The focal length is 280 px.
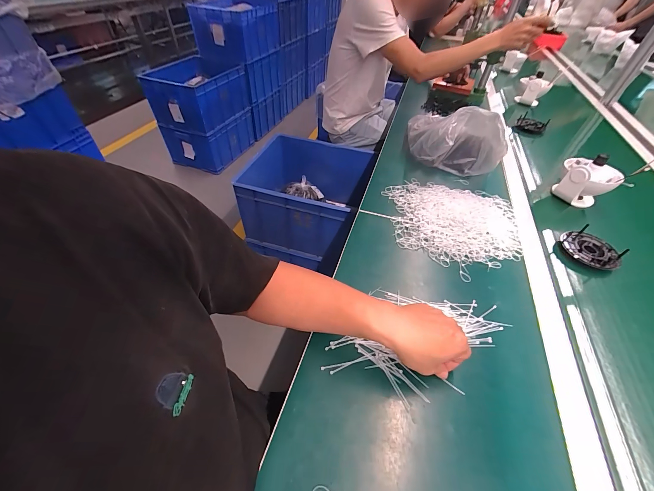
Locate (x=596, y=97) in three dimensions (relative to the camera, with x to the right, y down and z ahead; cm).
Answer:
(115.2, -63.1, 119.4)

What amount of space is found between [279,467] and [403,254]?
39.1cm

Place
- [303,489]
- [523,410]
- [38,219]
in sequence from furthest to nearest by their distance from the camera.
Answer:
[523,410], [303,489], [38,219]

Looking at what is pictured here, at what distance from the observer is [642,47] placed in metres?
1.084

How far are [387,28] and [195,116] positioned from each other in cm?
128.6

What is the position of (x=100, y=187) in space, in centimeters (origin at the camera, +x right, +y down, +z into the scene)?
(-15.0, -3.8, 18.5)

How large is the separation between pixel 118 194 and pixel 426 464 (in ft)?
1.347

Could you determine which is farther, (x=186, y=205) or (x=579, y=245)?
(x=579, y=245)

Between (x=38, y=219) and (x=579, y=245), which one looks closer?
(x=38, y=219)

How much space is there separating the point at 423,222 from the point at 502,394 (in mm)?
338

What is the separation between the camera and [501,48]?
0.948m

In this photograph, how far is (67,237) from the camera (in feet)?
0.531

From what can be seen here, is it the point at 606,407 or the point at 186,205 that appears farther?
the point at 606,407

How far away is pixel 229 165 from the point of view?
7.017 feet

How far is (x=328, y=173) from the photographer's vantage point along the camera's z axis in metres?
1.366

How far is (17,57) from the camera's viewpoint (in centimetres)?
88.4

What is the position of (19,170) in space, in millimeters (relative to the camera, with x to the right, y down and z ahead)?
(-174, -42, 158)

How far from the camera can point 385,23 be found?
0.981 m

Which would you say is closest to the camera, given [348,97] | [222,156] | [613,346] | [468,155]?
[613,346]

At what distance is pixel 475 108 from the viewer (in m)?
0.669

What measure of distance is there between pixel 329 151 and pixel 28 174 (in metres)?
1.180

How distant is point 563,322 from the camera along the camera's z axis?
18.03 inches

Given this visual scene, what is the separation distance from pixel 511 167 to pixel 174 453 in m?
0.813
